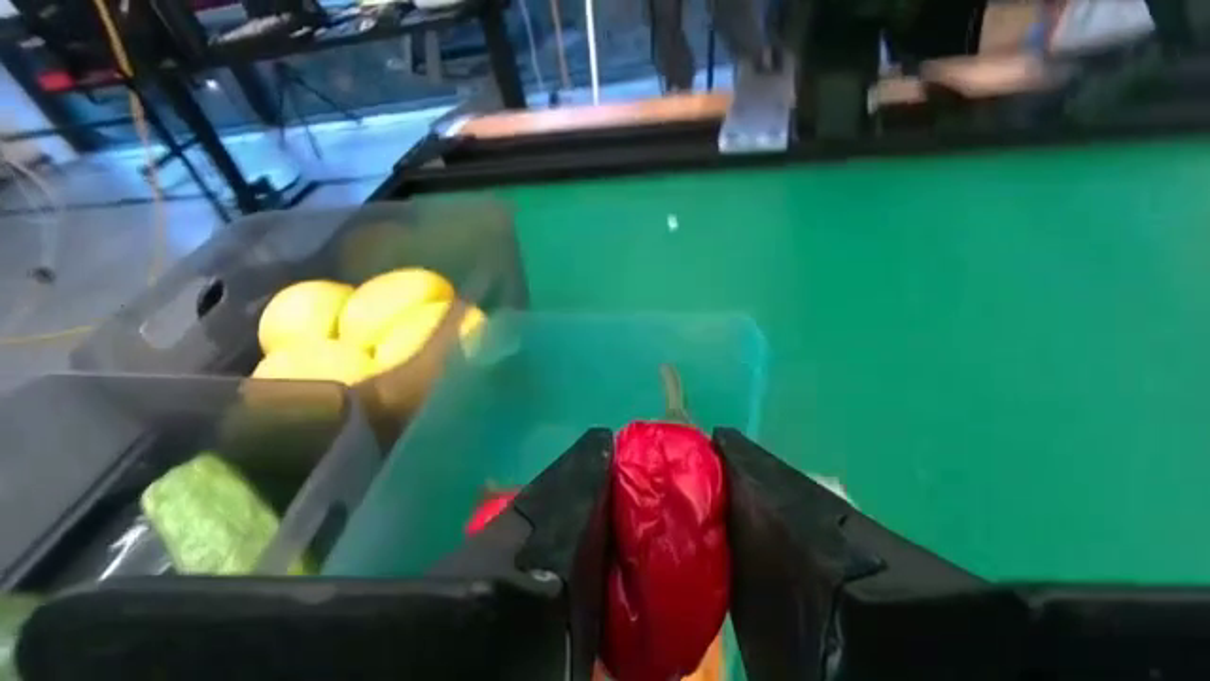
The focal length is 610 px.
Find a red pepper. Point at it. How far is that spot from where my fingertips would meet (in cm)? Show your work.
Where the fingertips would meet: at (667, 454), depth ≈ 11.0 cm
Red pepper: at (670, 570), depth ≈ 8.2 cm
Ahead = object depth − fingertip depth = 8.2 − 11.0 = -2.8 cm
Right of the fingertips ≈ -0.2 cm
Down from the fingertips ≈ 1.1 cm
Total distance = √(ahead² + right² + down²) = √((-2.8)² + (-0.2)² + 1.1²) = 3.0 cm
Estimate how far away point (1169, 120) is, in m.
0.371
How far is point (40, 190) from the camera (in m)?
3.419
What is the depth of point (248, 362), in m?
0.368
